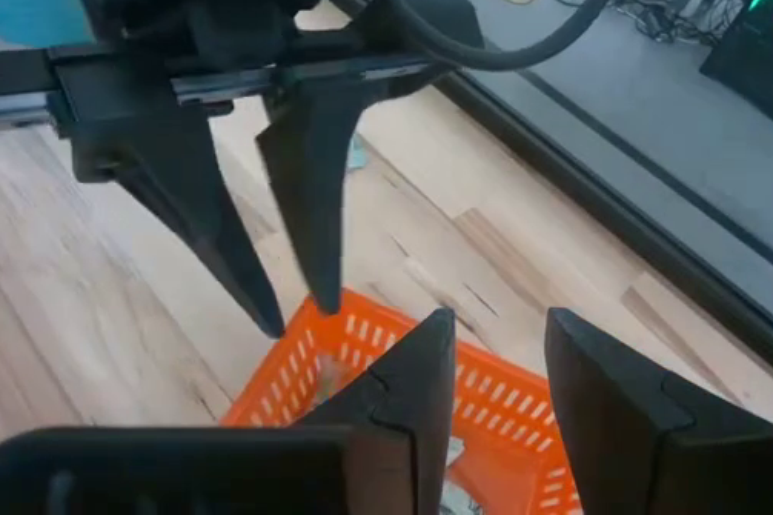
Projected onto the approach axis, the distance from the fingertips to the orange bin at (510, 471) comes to 100 mm.
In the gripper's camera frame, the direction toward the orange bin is down.
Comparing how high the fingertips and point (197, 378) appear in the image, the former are higher.
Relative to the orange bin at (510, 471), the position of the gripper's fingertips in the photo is higher.
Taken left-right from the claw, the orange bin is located 18 mm to the right.
